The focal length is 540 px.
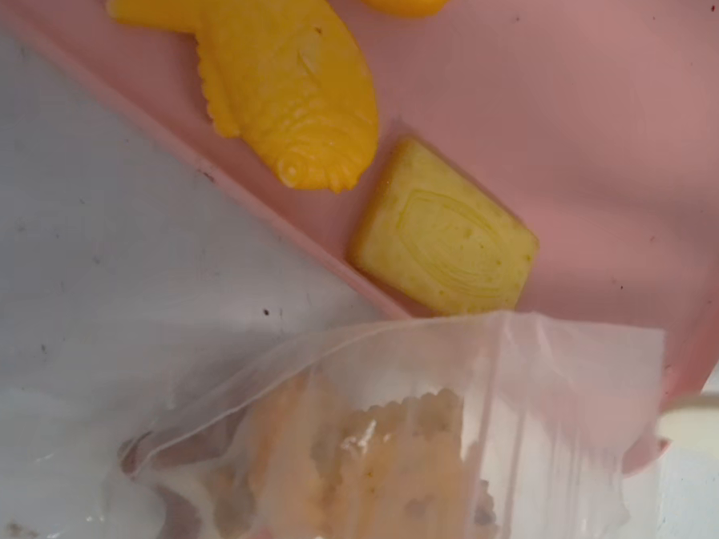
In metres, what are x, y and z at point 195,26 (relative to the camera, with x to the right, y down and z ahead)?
(-0.032, -0.046, 0.127)

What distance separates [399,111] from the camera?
0.508 ft

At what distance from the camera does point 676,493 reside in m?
0.246

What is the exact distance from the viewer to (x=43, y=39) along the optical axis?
0.123m

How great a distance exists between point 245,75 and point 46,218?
51 mm

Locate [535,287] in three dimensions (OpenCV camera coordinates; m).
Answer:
(0.063, 0.006, 0.183)

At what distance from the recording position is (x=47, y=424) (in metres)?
0.137

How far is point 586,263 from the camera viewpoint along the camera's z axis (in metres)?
0.190

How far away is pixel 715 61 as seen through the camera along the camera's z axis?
19.9 centimetres

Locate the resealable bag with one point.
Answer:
[554,414]

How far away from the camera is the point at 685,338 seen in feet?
0.717

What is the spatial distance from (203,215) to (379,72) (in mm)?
58

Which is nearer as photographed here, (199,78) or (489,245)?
(199,78)

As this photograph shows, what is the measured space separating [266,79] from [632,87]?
0.131 m

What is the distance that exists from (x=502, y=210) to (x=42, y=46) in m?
0.114

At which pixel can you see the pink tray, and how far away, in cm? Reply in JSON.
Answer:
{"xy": [613, 82], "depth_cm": 18.1}

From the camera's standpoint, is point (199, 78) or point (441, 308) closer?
point (199, 78)

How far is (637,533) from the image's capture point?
21.7cm

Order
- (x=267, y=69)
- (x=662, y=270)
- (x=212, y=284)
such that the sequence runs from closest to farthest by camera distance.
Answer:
1. (x=267, y=69)
2. (x=212, y=284)
3. (x=662, y=270)
